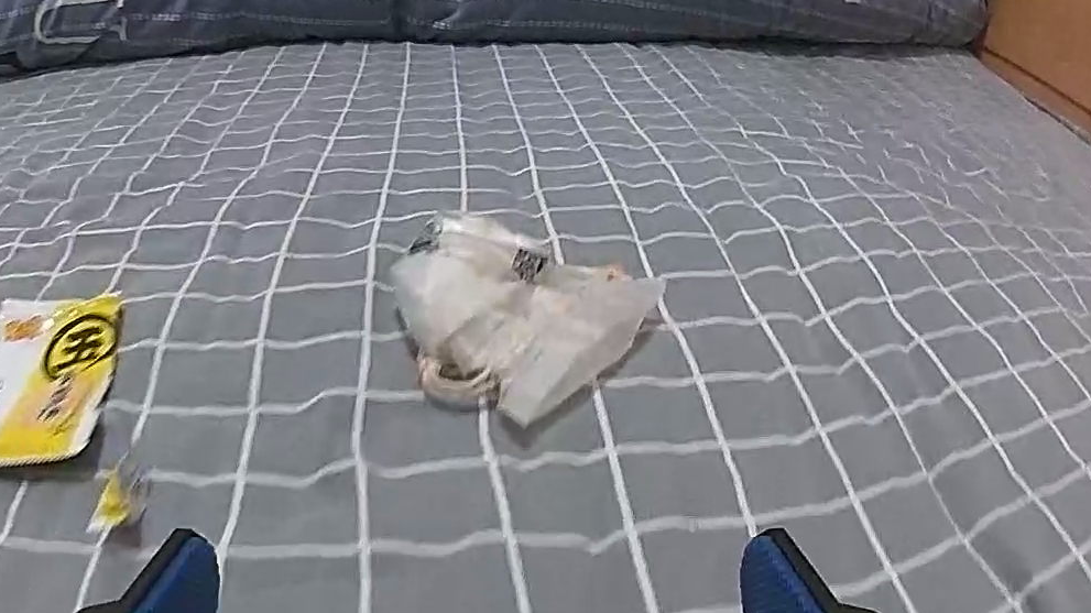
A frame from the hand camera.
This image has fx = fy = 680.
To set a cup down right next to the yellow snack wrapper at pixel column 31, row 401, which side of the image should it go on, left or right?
left
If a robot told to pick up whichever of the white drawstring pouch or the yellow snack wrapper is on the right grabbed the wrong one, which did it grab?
the yellow snack wrapper
